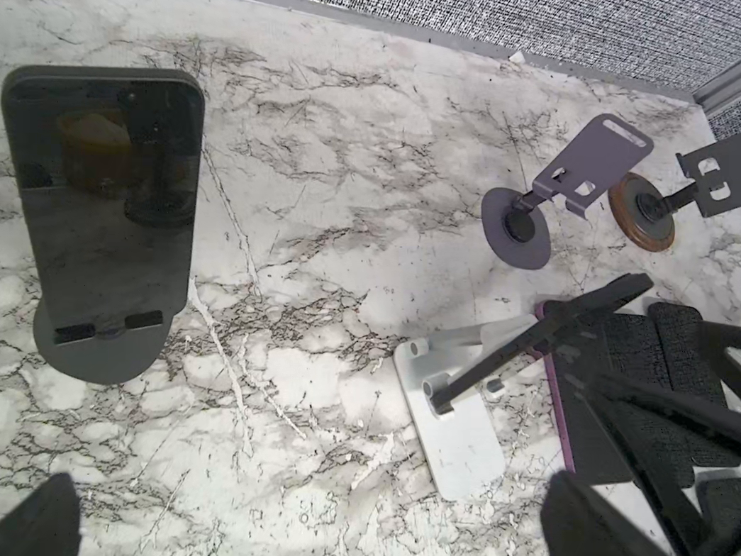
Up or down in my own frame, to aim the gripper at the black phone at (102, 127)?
up

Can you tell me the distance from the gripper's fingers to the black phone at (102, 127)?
around 14.7 centimeters

